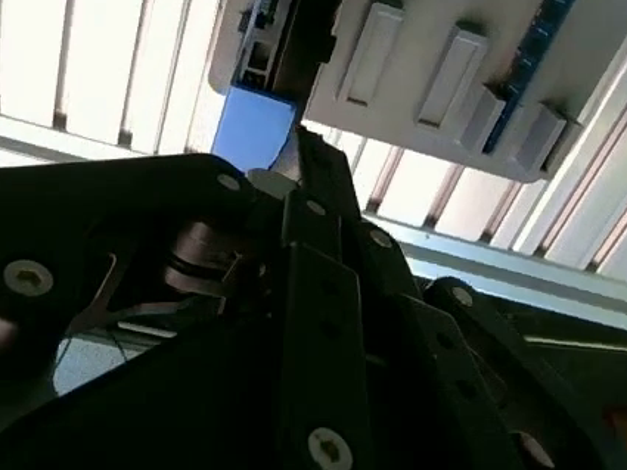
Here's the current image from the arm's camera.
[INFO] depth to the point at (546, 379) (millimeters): 109
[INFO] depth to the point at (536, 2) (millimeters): 303
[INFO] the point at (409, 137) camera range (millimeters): 340
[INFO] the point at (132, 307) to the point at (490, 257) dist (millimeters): 329
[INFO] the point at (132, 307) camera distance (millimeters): 104
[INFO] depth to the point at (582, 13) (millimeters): 307
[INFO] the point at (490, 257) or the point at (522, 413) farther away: point at (490, 257)
